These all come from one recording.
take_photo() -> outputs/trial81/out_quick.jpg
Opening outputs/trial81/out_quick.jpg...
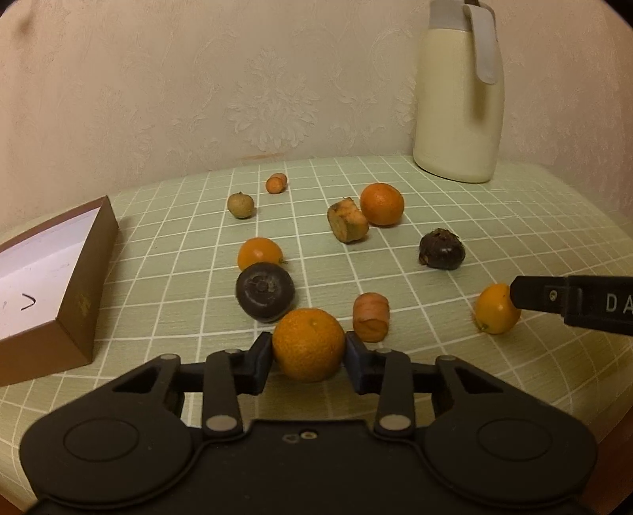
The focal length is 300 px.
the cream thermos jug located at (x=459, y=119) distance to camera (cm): 30.4
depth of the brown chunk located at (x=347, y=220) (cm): 23.2
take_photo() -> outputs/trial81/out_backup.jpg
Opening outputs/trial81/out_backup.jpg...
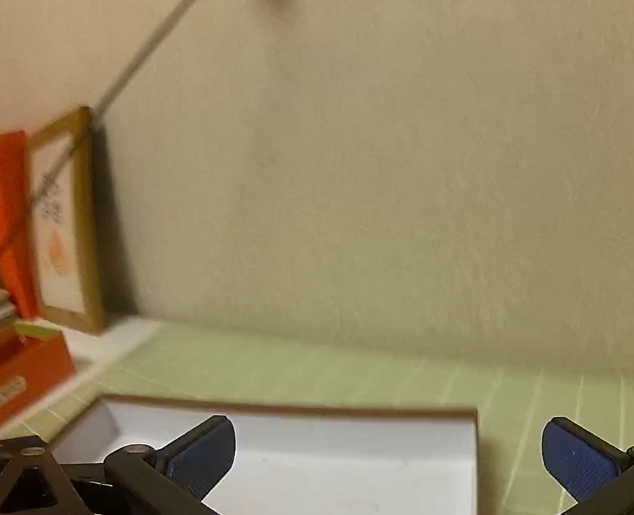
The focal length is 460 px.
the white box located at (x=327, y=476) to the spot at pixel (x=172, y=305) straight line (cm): 44.0
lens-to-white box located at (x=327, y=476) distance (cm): 30.3
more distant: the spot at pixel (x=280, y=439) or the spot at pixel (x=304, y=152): spot at pixel (x=304, y=152)
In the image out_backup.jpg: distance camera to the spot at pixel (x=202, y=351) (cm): 52.9
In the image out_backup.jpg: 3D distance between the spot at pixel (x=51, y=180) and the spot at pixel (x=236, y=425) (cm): 59.4
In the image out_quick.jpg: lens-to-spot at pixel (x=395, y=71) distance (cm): 37.3
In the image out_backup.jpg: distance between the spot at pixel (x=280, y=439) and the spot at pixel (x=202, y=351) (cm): 22.4
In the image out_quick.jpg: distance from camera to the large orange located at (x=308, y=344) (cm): 12.7
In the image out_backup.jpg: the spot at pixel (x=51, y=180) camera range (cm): 70.3
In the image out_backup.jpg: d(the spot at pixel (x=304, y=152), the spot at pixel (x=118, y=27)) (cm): 38.4
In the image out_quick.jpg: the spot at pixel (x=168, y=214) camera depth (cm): 32.0
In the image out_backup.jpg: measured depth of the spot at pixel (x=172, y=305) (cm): 67.4
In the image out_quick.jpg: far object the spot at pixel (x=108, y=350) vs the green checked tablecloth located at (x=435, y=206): green checked tablecloth located at (x=435, y=206)
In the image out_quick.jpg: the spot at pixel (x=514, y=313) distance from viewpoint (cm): 15.2
